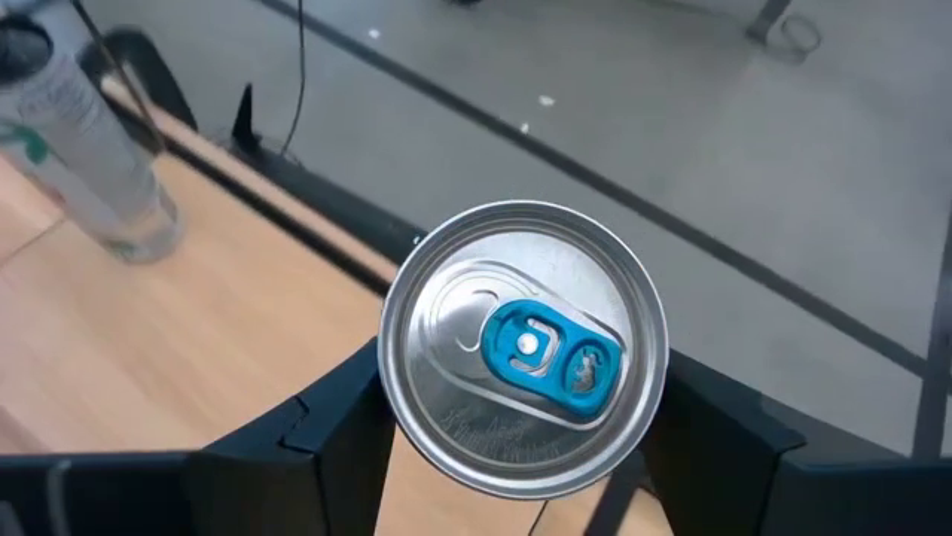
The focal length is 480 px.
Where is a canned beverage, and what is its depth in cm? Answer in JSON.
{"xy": [524, 350], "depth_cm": 8.7}
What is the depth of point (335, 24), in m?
1.845
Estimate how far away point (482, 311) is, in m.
0.089
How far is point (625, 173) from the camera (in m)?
1.643
